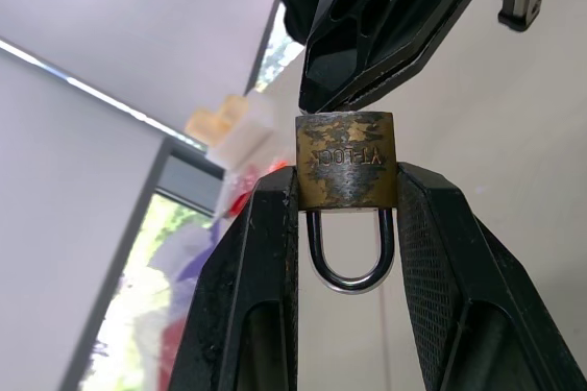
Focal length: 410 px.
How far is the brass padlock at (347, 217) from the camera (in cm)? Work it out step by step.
Physical size ≈ 4.6 cm
Endpoints: (345, 113), (350, 292)
Apparent size = √((350 − 345)² + (292 − 113)²) = 179 px
Distance from the camera = focal length × physical size ÷ apparent size = 410 × 4.6 ÷ 179 = 10.5 cm
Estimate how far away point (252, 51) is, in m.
1.097
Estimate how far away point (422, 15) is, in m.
0.095
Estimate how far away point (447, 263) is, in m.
0.064
